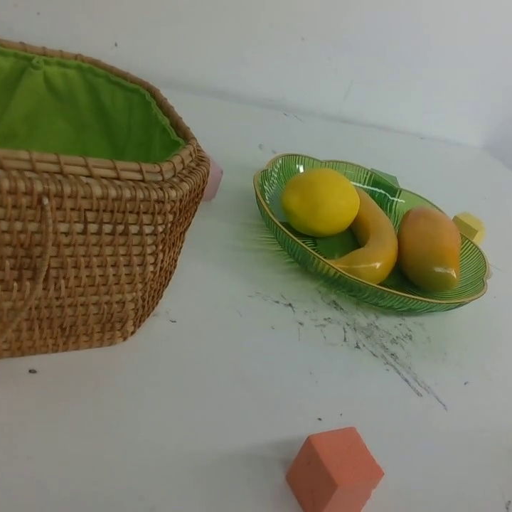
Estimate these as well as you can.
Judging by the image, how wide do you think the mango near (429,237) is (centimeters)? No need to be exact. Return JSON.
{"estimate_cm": 6}
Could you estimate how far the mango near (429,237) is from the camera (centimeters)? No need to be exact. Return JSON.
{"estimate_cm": 59}
